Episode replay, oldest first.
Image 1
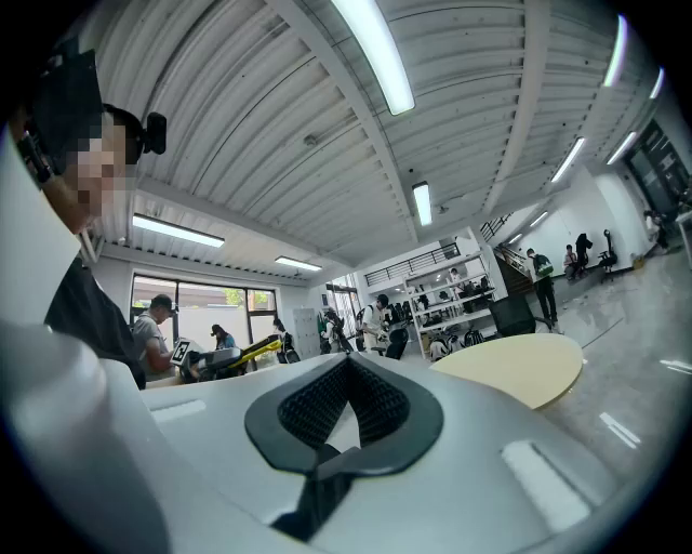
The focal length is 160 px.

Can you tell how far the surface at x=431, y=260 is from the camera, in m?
8.27 m

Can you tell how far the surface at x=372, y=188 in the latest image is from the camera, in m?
2.12 m

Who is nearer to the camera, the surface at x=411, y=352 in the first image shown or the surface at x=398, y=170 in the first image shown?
the surface at x=398, y=170 in the first image shown

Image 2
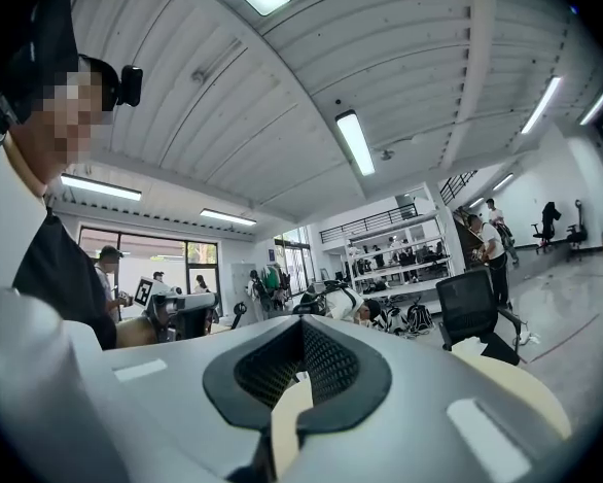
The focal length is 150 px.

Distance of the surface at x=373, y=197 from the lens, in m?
3.31 m

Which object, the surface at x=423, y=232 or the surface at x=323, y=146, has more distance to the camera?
the surface at x=423, y=232

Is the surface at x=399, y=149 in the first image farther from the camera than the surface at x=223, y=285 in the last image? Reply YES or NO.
NO

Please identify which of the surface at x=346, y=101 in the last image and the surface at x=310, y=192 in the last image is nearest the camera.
the surface at x=346, y=101 in the last image

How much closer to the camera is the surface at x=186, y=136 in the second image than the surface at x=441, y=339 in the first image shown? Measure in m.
1.60 m

